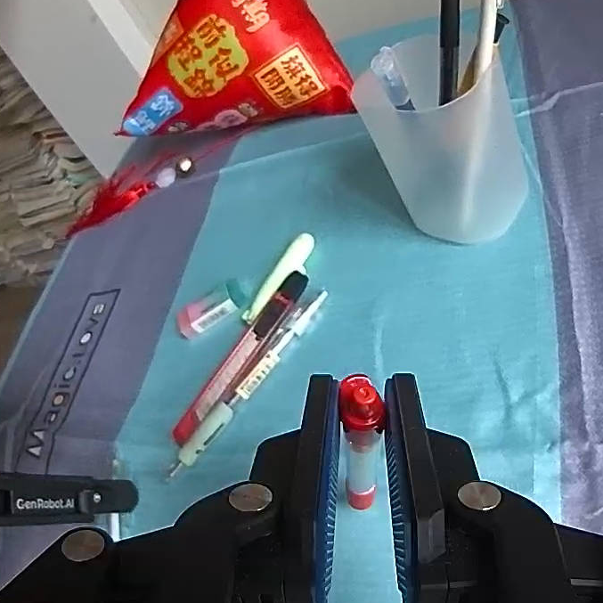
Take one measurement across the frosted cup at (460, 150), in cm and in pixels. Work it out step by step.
Real size: about 11.7 cm
Opposite edges: (406, 41), (502, 233)
Size in the image = sqrt((502 - 406)^2 + (233 - 41)^2) = 215 px
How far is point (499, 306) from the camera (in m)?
0.267
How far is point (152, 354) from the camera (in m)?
0.341
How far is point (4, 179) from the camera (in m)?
1.185
